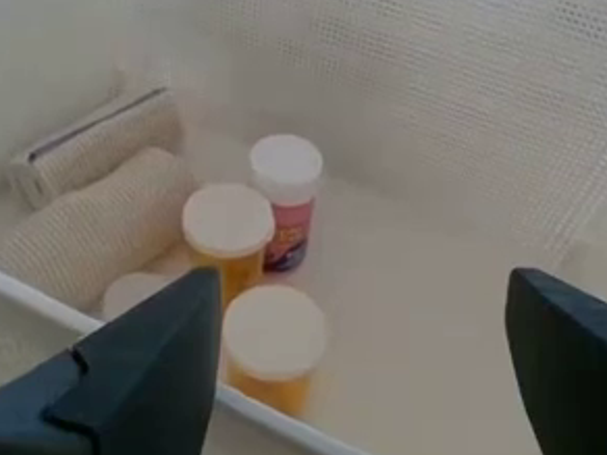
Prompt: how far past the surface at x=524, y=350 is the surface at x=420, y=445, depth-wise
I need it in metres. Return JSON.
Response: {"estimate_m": 0.238}

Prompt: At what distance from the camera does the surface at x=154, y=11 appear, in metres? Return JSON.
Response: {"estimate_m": 0.412}

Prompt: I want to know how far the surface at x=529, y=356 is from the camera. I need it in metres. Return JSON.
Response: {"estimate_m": 0.096}

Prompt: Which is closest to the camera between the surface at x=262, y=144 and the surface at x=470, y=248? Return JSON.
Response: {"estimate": "surface at x=262, y=144"}

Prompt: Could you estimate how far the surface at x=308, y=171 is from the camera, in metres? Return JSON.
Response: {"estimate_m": 0.348}

